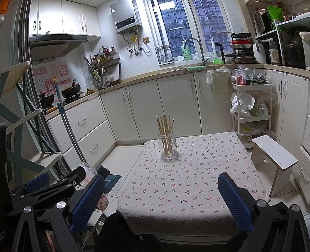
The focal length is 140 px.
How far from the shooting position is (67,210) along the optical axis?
65 mm

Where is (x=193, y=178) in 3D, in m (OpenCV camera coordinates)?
(0.143, 0.195, 0.488)

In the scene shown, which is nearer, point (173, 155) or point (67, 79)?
point (173, 155)

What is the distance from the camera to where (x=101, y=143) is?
159.2 cm

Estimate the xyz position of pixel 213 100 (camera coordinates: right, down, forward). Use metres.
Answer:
(0.561, -0.259, 1.270)

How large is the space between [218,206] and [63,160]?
70.6 cm

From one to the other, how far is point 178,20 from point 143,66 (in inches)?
34.70

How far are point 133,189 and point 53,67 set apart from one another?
1.942 m

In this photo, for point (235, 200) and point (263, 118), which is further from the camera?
point (263, 118)

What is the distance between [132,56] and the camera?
184.2 cm

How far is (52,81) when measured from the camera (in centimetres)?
143.5

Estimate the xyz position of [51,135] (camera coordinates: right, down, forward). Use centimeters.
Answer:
(-50.6, 3.7, 54.5)

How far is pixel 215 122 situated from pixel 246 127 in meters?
0.339

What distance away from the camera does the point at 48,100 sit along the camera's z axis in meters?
1.071

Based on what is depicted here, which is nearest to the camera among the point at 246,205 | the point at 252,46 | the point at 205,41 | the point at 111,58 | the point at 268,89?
the point at 246,205

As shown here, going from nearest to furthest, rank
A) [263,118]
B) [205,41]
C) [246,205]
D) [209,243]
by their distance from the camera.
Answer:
[246,205] → [209,243] → [263,118] → [205,41]

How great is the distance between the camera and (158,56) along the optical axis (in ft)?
5.795

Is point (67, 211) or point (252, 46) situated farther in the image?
point (252, 46)

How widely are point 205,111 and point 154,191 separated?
1094mm

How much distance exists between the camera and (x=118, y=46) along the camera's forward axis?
1.819m

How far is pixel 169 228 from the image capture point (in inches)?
14.01

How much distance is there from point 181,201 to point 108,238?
0.287 m

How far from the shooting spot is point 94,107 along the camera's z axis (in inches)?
60.24
